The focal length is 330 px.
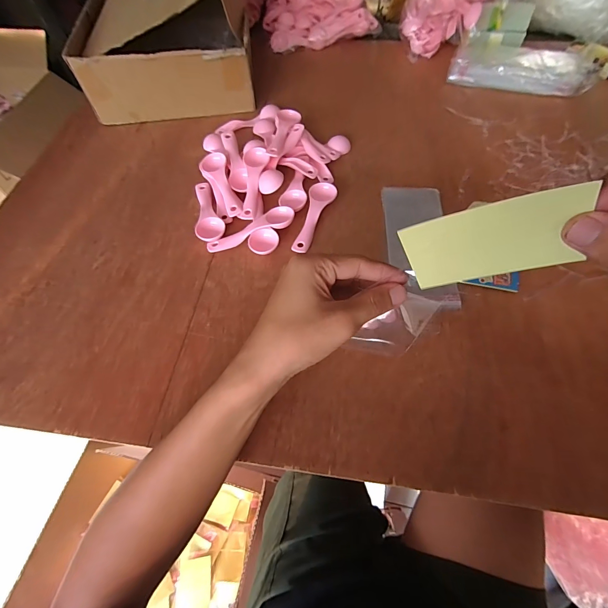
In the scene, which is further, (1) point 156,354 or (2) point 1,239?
(2) point 1,239

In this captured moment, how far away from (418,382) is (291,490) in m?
0.312

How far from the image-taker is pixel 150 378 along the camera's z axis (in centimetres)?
33.4

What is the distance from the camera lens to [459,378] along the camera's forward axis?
32.3 centimetres

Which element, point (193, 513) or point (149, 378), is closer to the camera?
point (193, 513)

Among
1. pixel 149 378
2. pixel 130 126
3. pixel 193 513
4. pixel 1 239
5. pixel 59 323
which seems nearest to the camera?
pixel 193 513

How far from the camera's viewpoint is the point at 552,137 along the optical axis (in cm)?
50.6

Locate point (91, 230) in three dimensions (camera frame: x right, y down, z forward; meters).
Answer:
(-0.286, -0.099, 0.441)

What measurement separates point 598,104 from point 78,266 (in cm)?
84.0

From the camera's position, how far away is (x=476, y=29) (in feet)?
1.913

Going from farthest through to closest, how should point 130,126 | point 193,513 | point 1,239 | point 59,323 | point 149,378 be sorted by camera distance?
point 130,126 > point 1,239 > point 59,323 > point 149,378 > point 193,513

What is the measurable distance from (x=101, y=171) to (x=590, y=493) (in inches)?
27.29

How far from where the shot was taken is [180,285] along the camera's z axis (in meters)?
0.392

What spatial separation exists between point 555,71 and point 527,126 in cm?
12.4

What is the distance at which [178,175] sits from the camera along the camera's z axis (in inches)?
19.70

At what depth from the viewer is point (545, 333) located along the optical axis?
0.345 m

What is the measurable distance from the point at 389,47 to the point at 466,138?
32.4 cm

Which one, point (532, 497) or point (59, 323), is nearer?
point (532, 497)

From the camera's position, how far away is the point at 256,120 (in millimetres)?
551

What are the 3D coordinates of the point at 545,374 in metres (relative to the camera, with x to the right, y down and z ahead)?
(0.239, 0.070, 0.325)

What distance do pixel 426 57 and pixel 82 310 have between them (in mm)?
741

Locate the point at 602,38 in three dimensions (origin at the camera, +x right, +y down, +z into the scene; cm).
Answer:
(57.2, -50.8, 62.8)

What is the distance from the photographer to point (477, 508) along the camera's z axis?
1.260 ft
